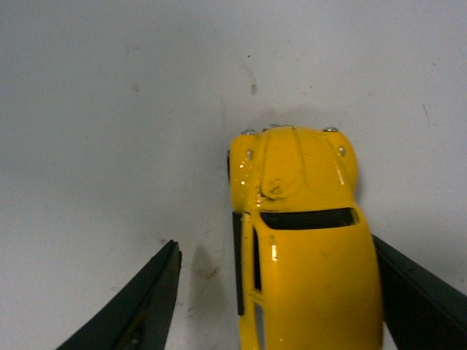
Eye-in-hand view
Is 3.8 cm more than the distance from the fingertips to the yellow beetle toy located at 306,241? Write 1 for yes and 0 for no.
1
